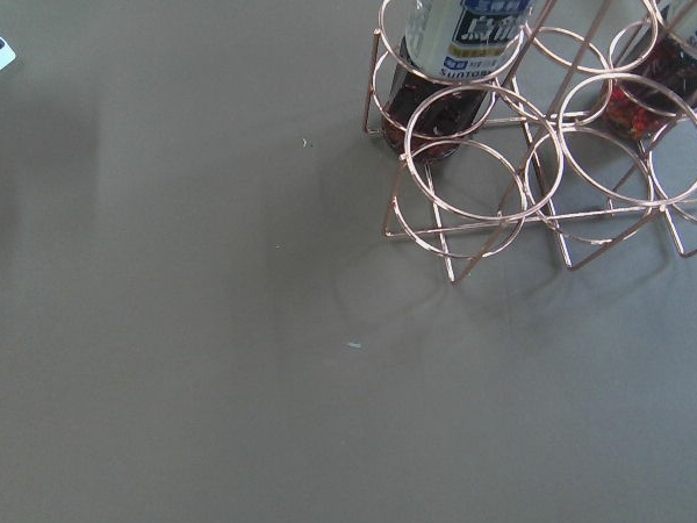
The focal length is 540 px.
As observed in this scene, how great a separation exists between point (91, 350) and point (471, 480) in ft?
0.86

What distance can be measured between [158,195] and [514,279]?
26.8 centimetres

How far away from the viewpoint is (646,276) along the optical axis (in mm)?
398

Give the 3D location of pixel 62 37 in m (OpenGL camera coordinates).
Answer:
(-0.235, 0.183, -0.443)

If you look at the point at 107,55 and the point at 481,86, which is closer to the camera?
the point at 481,86

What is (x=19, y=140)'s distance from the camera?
1.342 feet

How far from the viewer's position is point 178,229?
15.43 inches

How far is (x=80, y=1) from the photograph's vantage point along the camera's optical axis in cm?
45.6

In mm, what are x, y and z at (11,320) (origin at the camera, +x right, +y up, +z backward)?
(-227, -40, -364)

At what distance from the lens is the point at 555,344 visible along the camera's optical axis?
0.38m

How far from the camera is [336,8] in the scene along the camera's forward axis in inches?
18.39

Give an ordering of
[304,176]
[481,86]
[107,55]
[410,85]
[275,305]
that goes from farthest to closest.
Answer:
[107,55], [304,176], [275,305], [410,85], [481,86]

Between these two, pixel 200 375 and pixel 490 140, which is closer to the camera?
pixel 200 375

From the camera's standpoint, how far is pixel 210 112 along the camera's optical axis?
16.78 inches

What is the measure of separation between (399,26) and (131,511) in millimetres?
418

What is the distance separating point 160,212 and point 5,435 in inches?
6.90

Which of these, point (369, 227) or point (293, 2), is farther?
point (293, 2)

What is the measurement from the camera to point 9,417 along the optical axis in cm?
34.3

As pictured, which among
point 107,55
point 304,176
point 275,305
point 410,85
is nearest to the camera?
point 410,85

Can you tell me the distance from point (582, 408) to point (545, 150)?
19.9cm

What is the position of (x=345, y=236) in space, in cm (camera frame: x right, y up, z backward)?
(-0.2, 1.8, -39.7)

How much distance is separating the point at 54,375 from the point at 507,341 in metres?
0.30

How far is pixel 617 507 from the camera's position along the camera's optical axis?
1.126ft
